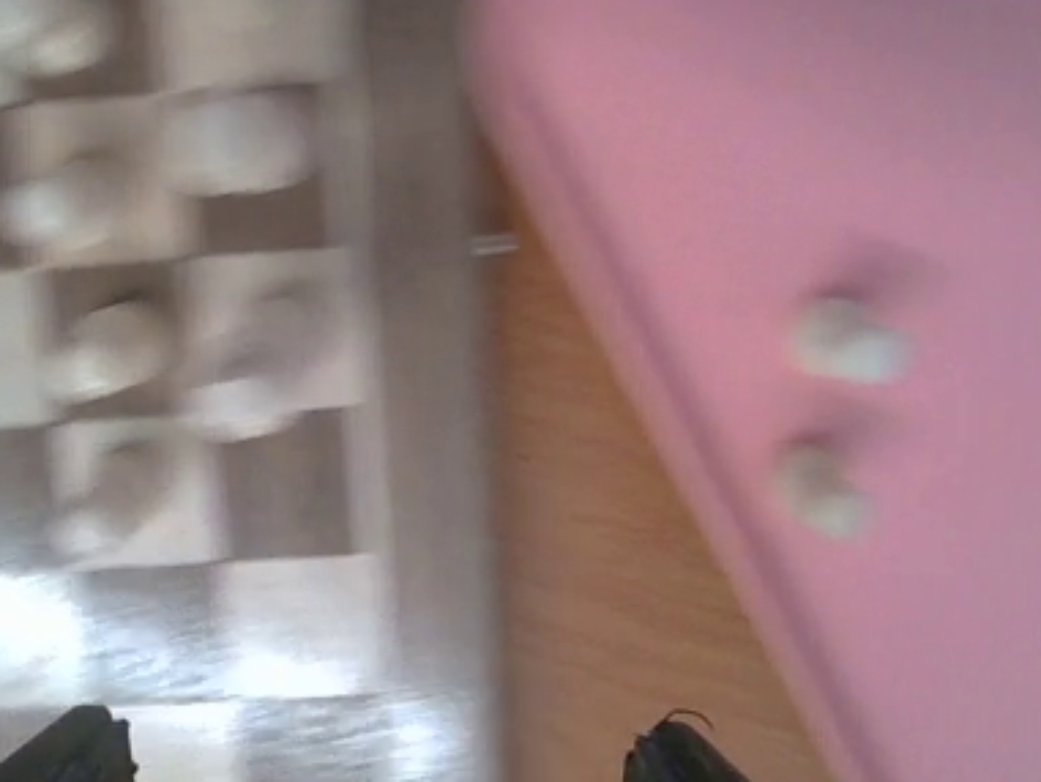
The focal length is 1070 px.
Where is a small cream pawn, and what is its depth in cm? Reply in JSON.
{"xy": [118, 345], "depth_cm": 19.3}
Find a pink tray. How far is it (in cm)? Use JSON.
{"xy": [878, 23], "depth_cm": 21.0}
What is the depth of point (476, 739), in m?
0.224
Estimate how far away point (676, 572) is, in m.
0.239
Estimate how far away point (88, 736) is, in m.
0.084
